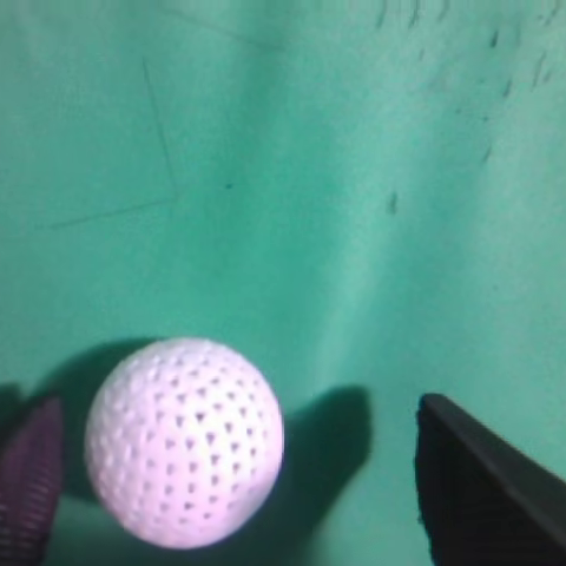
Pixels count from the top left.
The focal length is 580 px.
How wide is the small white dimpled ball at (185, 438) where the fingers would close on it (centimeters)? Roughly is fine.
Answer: I'd say 4 cm.
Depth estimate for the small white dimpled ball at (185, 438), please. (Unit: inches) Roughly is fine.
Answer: Somewhere near 4 in.
